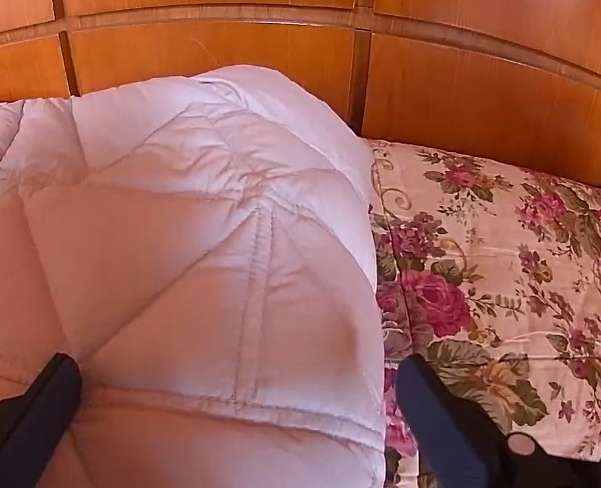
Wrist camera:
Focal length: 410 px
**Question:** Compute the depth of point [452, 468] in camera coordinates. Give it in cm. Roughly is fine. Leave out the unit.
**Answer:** 8

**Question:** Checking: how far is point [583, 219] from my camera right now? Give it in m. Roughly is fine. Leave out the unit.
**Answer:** 0.36

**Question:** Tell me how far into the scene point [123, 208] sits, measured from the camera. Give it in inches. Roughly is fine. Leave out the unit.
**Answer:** 6

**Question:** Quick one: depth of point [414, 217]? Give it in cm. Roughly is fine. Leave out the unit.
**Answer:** 33

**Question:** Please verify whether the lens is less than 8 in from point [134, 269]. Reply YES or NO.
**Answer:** YES

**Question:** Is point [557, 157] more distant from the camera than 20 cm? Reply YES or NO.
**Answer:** YES

